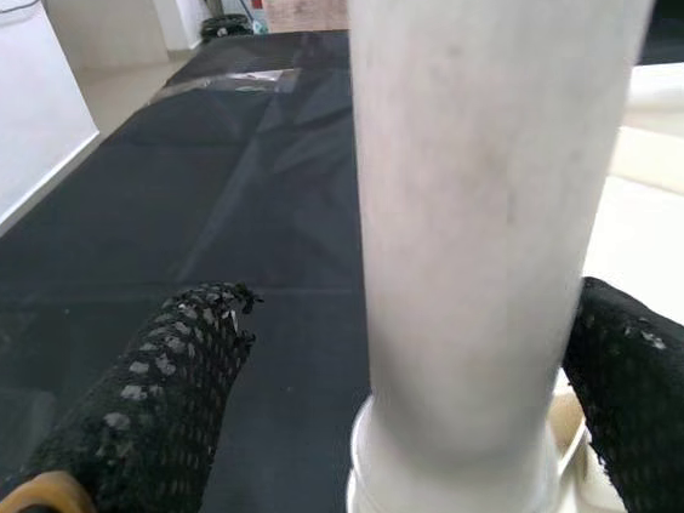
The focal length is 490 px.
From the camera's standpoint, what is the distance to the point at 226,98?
1.458 feet

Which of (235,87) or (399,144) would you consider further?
(235,87)

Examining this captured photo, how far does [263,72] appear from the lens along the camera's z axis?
488 mm

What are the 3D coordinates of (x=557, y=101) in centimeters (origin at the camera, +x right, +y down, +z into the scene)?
(2.3, -1.7, 5.2)

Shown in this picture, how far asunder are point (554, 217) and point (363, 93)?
0.029 metres

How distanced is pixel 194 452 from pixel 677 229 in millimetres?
240

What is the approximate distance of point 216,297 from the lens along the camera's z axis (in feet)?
0.288

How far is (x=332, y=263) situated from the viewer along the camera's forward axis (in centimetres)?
25.1

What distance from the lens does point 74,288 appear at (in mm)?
262

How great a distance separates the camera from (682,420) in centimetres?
6.1

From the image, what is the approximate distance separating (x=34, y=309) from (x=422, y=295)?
0.820ft

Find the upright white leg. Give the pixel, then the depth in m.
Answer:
(480, 222), 0.060 m

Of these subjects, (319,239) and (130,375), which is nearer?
(130,375)

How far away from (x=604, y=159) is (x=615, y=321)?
3.0 cm

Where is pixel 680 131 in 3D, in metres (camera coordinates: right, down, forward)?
(0.186, -0.069, 0.263)

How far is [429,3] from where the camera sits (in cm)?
5.0

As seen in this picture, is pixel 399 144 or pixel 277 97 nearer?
pixel 399 144

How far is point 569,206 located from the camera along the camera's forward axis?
0.061 m
